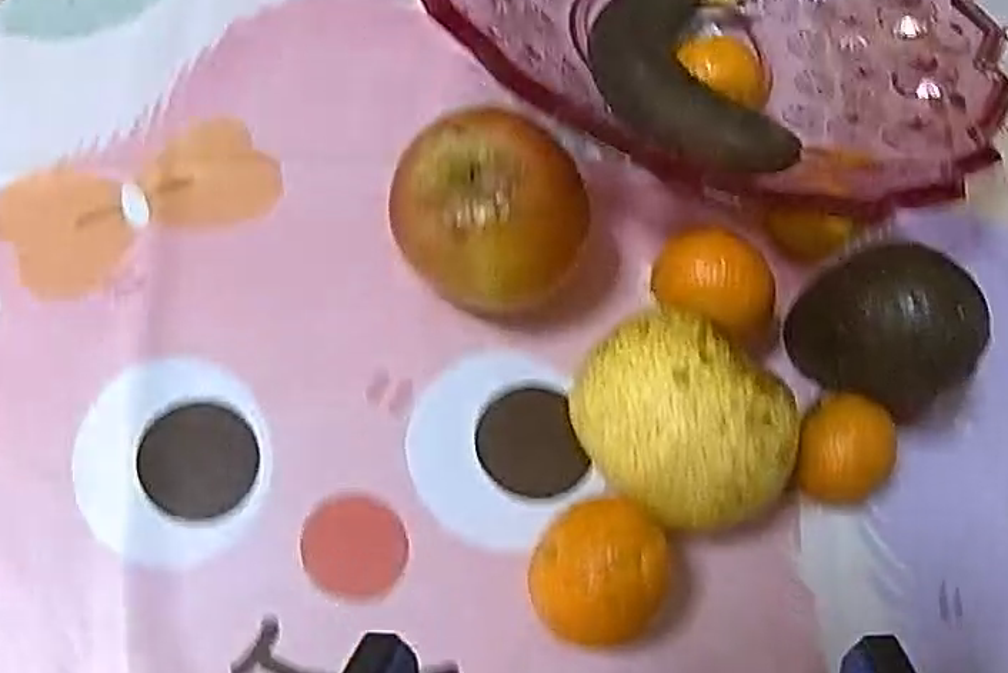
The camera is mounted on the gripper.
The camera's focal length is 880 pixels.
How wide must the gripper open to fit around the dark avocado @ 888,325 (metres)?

0.063 metres

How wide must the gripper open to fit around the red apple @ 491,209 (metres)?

0.068 metres

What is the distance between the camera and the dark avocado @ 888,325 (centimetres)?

27.6 centimetres

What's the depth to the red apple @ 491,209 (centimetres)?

25.8 centimetres

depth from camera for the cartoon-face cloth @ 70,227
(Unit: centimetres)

26.6 centimetres

